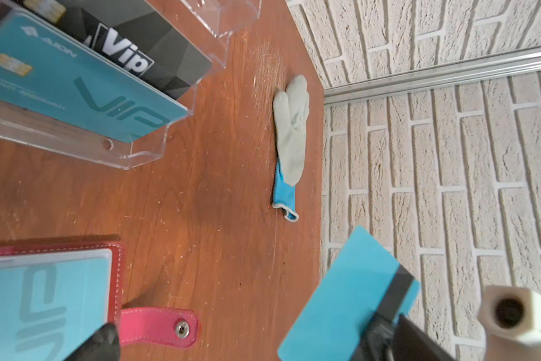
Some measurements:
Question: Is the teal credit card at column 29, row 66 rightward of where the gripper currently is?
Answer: No.

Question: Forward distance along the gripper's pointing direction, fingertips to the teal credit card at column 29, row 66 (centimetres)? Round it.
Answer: Around 6 cm.

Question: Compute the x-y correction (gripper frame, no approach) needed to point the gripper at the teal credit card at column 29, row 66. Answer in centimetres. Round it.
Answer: Left 9 cm; up 7 cm.

